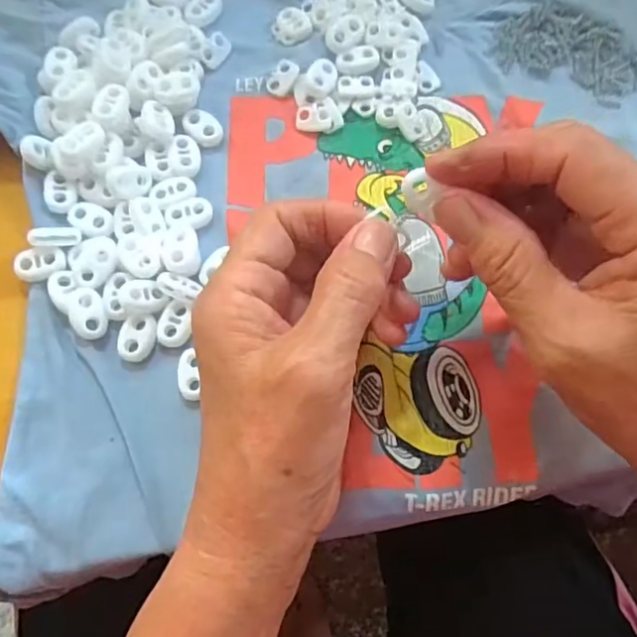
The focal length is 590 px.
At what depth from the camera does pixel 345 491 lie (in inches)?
9.40

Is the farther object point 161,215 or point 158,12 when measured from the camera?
point 158,12

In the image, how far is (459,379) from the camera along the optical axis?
0.259 m

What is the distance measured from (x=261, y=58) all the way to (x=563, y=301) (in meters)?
0.208

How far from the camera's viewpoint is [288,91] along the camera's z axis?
11.80 inches

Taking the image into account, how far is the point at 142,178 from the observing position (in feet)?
0.919

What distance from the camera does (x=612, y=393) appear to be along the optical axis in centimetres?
18.3

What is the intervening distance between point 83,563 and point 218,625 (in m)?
0.080

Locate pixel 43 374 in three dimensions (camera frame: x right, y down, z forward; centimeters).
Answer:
(-12.1, 2.5, 25.6)

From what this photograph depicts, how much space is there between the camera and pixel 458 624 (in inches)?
14.76

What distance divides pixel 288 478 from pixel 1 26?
0.284 metres

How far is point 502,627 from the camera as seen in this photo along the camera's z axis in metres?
0.367

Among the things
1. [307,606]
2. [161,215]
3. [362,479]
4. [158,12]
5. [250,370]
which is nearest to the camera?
[250,370]

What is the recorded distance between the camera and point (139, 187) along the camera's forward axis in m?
0.277

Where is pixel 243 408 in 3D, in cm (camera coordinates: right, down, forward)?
(-2.4, 2.9, 18.7)

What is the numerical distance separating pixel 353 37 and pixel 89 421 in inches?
8.92

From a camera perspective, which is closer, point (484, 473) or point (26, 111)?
point (484, 473)

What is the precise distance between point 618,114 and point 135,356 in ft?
0.872

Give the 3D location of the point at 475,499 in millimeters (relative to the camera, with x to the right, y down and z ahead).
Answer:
(66, 76, 247)

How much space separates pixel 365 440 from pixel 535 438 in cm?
7.3

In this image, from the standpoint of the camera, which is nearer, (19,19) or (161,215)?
(161,215)

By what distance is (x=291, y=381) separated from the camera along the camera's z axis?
17.9 centimetres

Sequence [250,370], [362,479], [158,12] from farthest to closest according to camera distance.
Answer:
[158,12] → [362,479] → [250,370]
